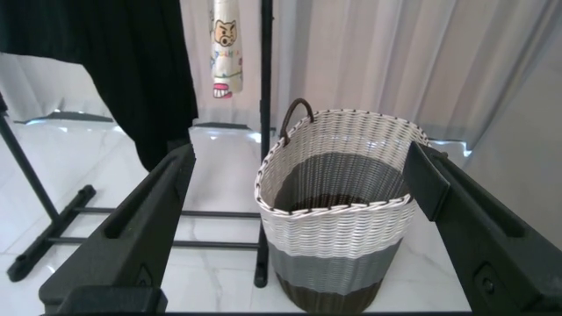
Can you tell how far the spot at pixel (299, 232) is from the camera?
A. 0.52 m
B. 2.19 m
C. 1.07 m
A
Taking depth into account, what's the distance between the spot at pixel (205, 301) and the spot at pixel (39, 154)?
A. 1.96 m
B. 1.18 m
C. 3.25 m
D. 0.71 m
B
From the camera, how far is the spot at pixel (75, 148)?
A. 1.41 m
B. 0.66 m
A
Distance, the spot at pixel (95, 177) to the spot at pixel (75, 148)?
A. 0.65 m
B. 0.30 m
B
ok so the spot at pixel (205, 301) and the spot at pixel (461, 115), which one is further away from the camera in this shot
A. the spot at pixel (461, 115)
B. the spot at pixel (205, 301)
A
